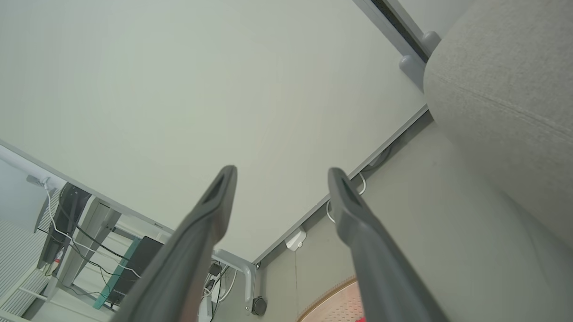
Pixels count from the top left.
sensor-to-sofa at pixel <514, 87> distance	9 in.
sensor-to-basket at pixel <331, 309> distance	21 in.
sensor-to-pale panel at pixel <196, 87> distance	25 in.
